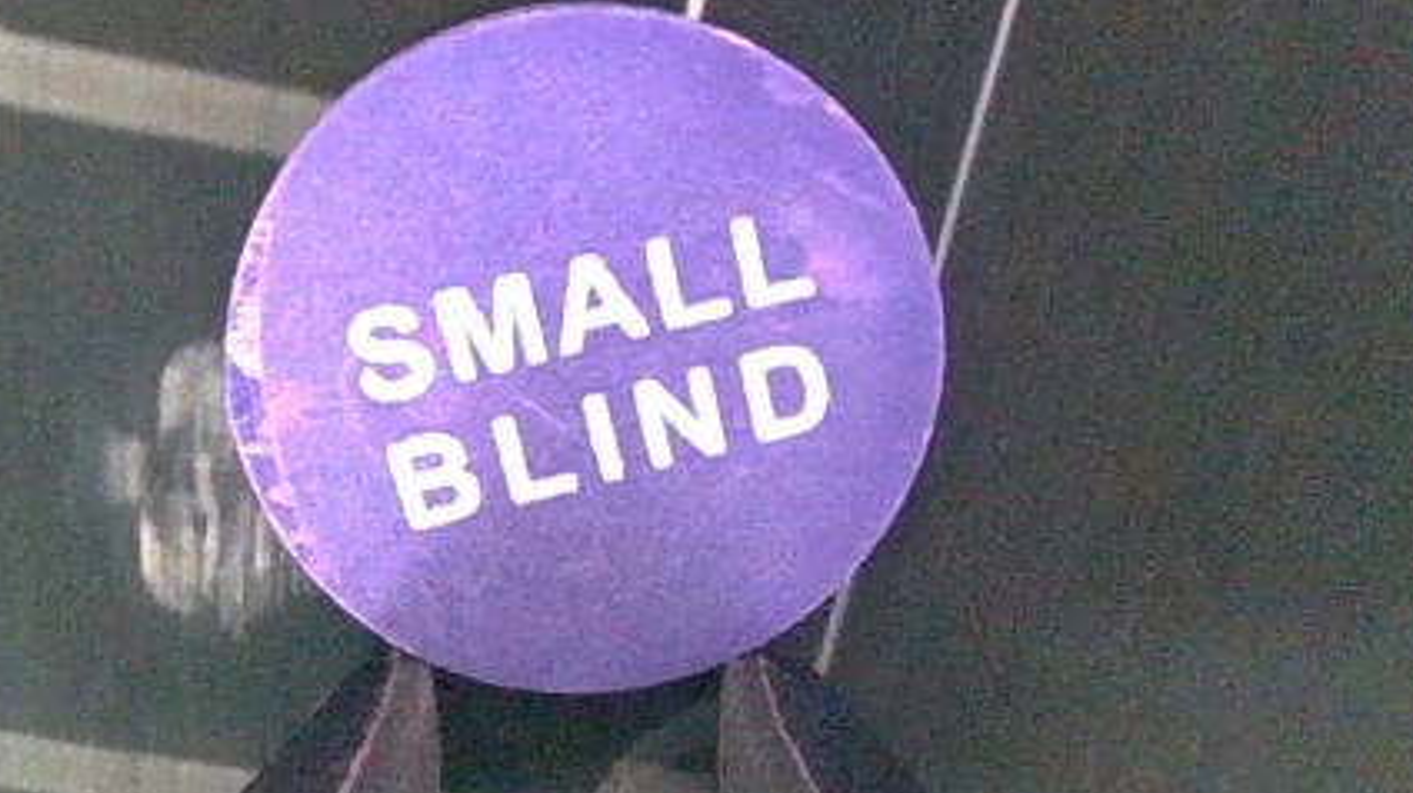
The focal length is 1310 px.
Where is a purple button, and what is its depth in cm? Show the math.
Pixel: (581, 391)
Edges: (271, 192), (897, 505)
Apparent size = sqrt((897 - 271)^2 + (505 - 192)^2) = 700 px
Real size: about 4.5 cm
Depth = focal length * real size / apparent size = 1310 * 4.5 / 700 = 8.4 cm
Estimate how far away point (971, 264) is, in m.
0.09
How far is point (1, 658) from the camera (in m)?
0.09
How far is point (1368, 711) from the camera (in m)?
0.10
